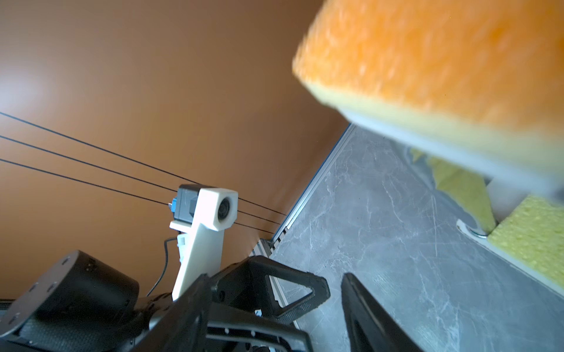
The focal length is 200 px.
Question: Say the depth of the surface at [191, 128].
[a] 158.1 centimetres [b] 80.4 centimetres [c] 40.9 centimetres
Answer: c

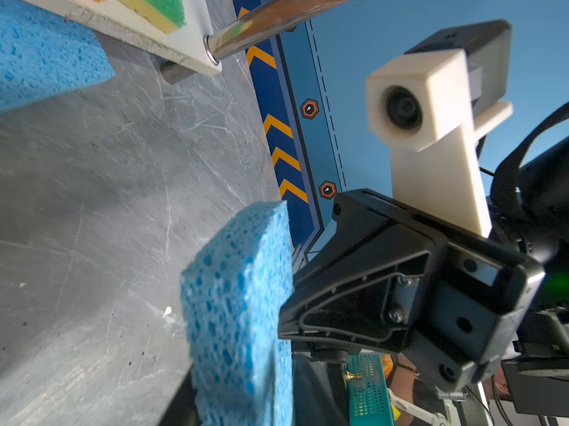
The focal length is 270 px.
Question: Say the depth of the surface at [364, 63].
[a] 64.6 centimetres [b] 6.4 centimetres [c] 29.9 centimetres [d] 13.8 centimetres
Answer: a

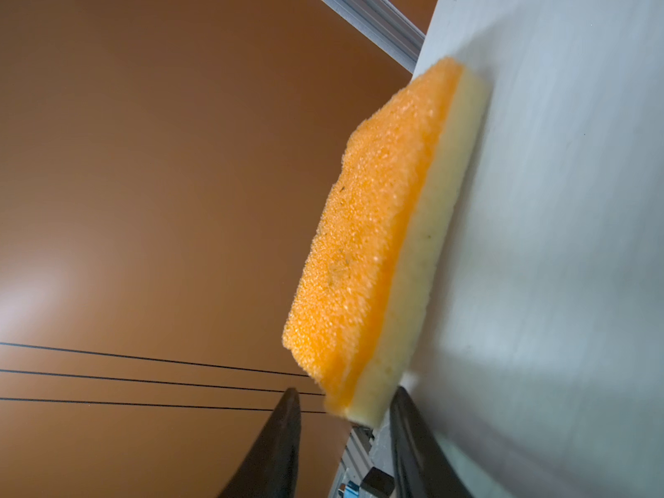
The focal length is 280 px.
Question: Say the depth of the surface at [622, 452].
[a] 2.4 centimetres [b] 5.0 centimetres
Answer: b

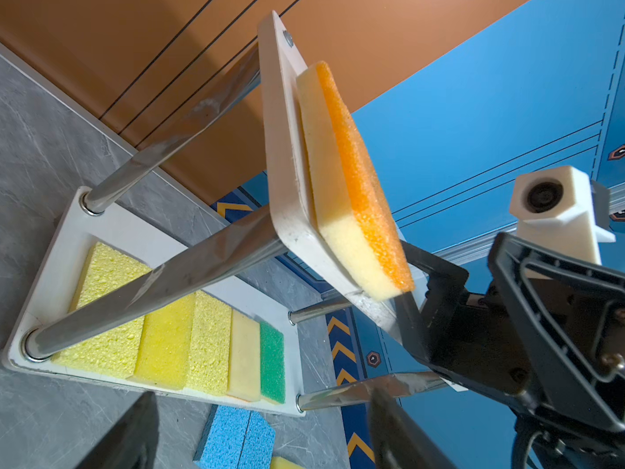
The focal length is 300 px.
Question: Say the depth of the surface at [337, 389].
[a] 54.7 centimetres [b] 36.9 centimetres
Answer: a

